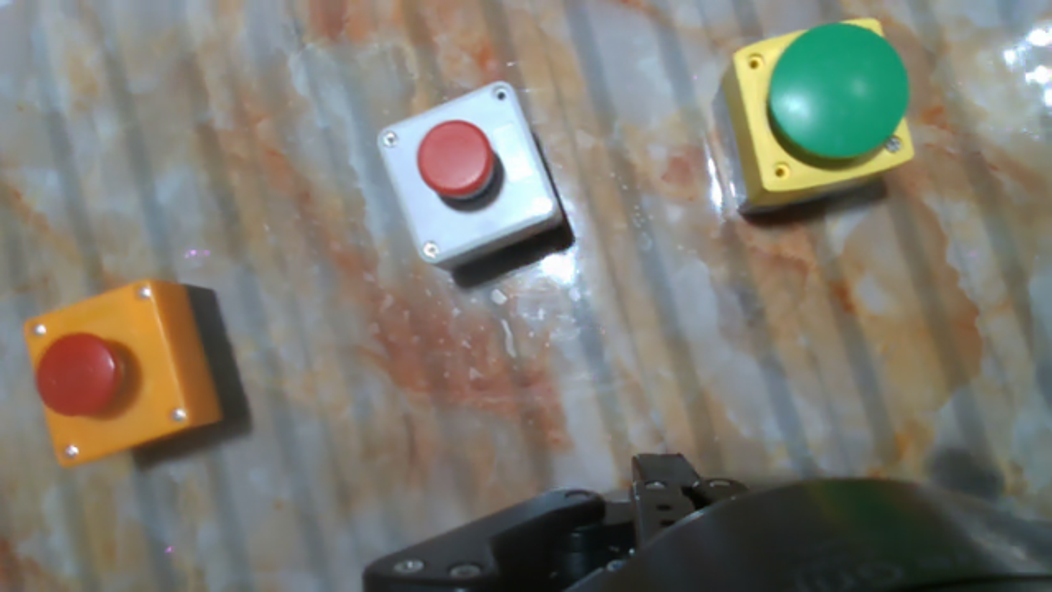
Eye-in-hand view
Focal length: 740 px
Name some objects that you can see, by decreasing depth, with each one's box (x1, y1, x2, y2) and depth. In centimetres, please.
- orange box red button: [25, 281, 222, 465], 36.7 cm
- white box red button: [378, 82, 562, 268], 33.1 cm

